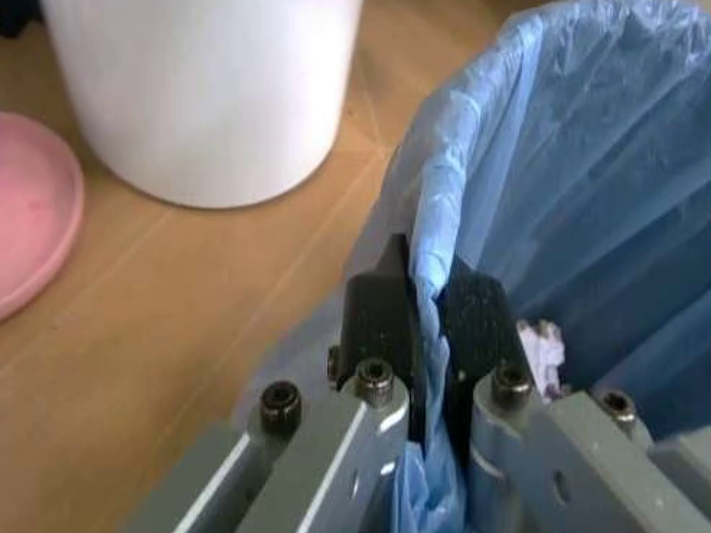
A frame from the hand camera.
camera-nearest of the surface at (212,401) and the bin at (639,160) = bin at (639,160)
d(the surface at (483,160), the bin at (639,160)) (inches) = 3.2
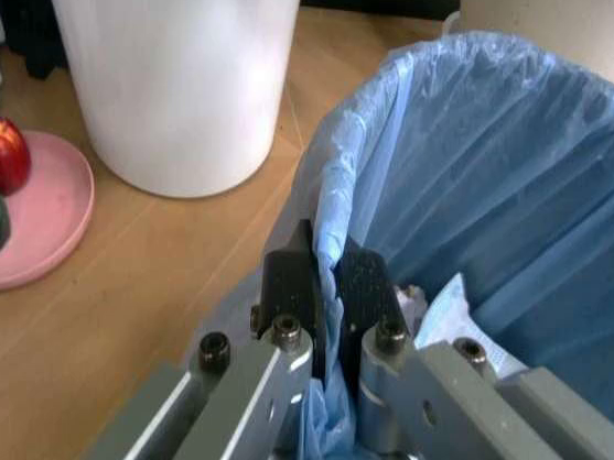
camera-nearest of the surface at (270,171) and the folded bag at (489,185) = folded bag at (489,185)
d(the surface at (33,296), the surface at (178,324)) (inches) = 7.4
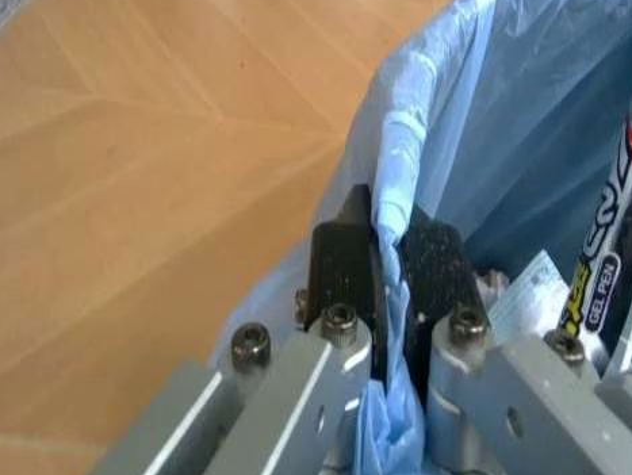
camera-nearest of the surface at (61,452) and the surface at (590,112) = surface at (590,112)
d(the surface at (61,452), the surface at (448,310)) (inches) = 18.7
